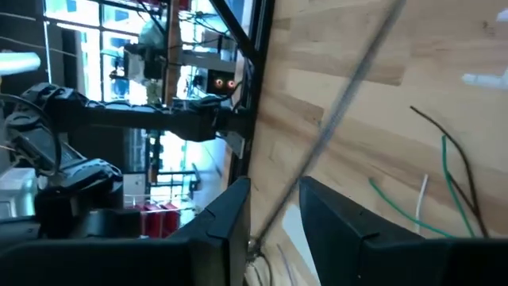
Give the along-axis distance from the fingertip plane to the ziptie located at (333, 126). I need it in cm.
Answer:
24.3 centimetres
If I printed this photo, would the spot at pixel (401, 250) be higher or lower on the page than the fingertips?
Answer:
lower
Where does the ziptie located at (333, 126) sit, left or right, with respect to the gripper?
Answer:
right
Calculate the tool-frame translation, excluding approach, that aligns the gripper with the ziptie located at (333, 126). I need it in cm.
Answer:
9.5 centimetres right, 4.1 centimetres down
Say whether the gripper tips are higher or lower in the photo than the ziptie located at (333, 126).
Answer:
lower
